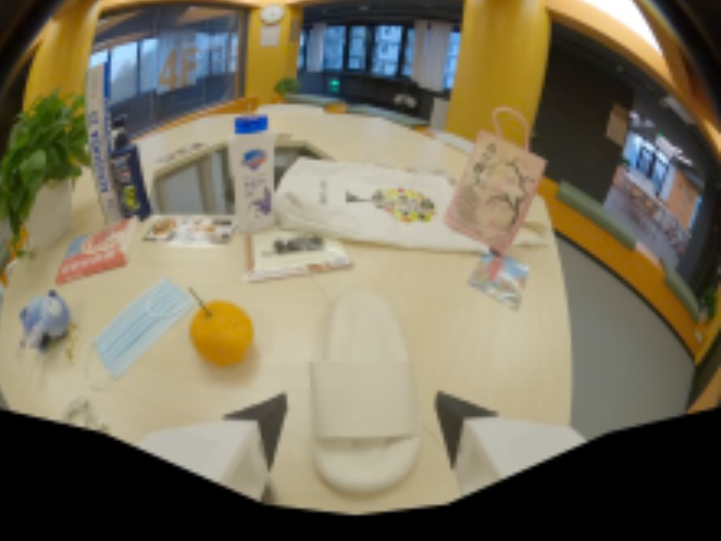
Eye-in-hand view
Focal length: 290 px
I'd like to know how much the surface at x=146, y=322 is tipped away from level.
~0 deg
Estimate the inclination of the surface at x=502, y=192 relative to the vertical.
~22 deg
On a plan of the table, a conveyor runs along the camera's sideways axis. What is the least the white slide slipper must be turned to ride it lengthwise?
~87 deg
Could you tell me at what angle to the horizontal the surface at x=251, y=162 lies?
~86 deg
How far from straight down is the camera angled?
~49 deg
